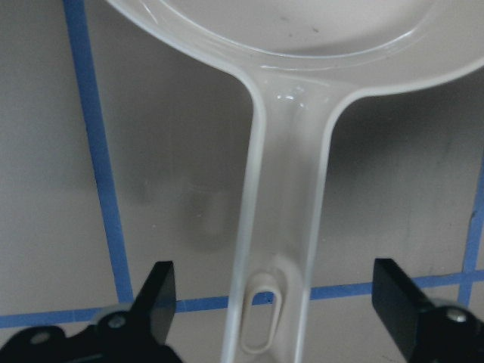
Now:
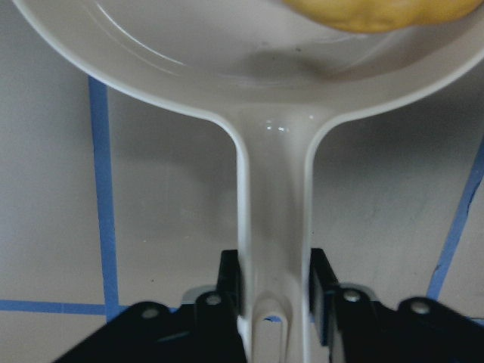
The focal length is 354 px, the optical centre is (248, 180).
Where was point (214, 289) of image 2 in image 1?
on the gripper
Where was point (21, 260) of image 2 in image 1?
[22, 266]
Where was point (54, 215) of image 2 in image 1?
[52, 210]
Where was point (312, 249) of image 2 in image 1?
on the gripper
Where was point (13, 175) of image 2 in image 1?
[3, 170]
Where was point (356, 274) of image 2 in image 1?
[387, 234]
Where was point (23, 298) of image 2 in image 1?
[30, 310]
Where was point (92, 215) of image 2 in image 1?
[93, 203]
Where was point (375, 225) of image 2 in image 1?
[400, 175]
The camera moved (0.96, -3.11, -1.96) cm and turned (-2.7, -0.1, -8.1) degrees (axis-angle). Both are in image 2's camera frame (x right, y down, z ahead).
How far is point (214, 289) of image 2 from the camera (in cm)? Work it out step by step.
Match in image 1: it moves with the camera, so can't triangulate
Depth by eye ≈ 11.5 cm
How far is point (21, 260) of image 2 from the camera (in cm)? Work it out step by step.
Match in image 1: (22, 266)
Lens distortion: small
Corrected for the turn = (22, 266) rotated by (2.7, 0.1, 8.1) degrees = (16, 216)
Parallax in y = 216 − 260 = -44 px
Pixels from centre = 216 − 180 = 36 px
Depth = (focal length × move down − pixels from centre × move ahead) / parallax = (354 × (-3.11) − 36 × (-1.96)) / (-44) = (-1100.94 − (-70.56)) / (-44) = -1030.38 / (-44) = 23.4 cm
